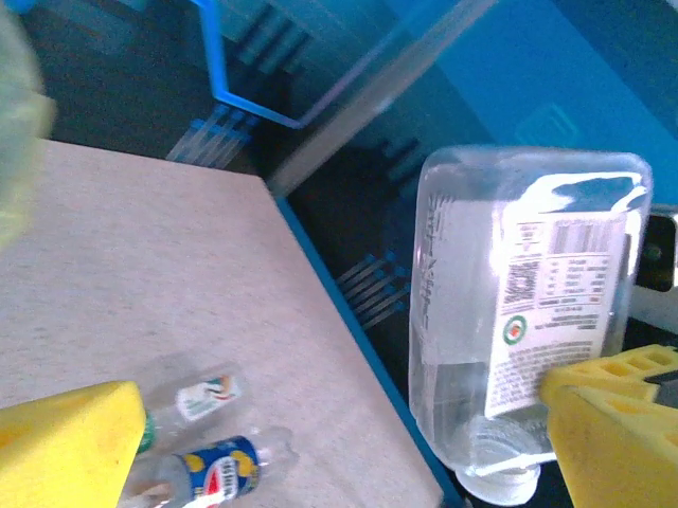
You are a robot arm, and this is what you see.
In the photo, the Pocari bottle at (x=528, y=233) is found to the right of the gripper.
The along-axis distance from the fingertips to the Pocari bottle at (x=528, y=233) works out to 0.078 m.
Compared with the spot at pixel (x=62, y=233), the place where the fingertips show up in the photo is lower.
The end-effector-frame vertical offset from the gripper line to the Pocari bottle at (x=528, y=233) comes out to 0.008 m up.
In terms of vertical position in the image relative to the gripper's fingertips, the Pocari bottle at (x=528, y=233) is further up.
